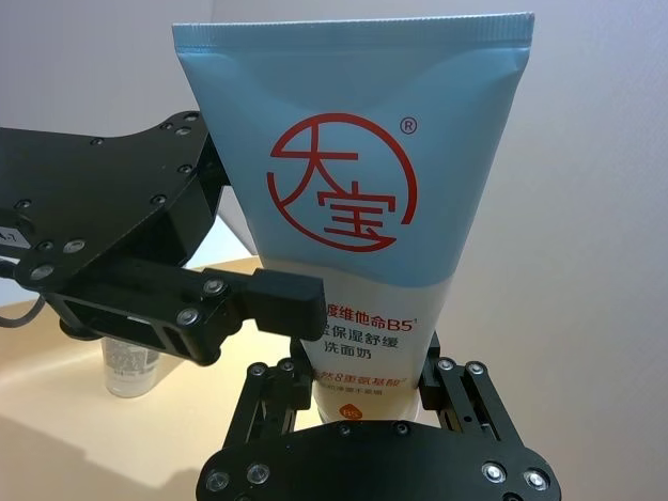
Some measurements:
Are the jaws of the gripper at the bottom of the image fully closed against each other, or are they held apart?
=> Held apart, around an object
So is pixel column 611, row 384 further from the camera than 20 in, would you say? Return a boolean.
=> False
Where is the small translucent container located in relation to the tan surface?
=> The small translucent container is on the tan surface.
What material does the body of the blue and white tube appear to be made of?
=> Flexible plastic
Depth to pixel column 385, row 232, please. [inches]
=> ~4.4 in.
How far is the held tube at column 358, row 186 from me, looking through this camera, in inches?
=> ~4.1 in.
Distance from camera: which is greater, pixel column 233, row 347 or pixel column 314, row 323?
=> Pixel column 233, row 347.
